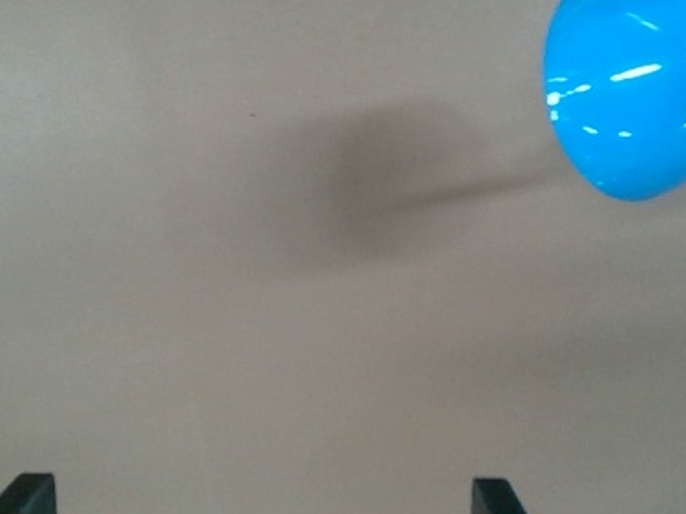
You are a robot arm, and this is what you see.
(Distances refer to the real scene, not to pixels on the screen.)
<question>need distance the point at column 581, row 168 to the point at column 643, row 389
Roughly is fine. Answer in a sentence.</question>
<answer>The distance of the point at column 581, row 168 from the point at column 643, row 389 is about 34 centimetres.</answer>
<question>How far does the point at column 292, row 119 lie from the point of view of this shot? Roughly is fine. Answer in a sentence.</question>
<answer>Along the camera's viewing axis, the point at column 292, row 119 is 56 centimetres out.</answer>
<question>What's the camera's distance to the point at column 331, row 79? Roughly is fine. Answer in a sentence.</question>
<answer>As far as I can tell, the point at column 331, row 79 is 56 centimetres from the camera.</answer>
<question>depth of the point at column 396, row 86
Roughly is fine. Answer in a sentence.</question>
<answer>The distance between the lens and the point at column 396, row 86 is 56 centimetres.</answer>
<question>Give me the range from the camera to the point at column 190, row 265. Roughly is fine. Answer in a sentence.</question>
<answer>The point at column 190, row 265 appears at a camera distance of 58 centimetres.</answer>
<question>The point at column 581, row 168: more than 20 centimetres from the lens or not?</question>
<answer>Yes</answer>
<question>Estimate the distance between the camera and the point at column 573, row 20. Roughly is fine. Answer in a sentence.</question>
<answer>The distance between the lens and the point at column 573, row 20 is 33 centimetres.</answer>
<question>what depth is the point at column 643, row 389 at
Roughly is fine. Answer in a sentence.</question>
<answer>The z-distance from the camera to the point at column 643, row 389 is 61 centimetres.</answer>
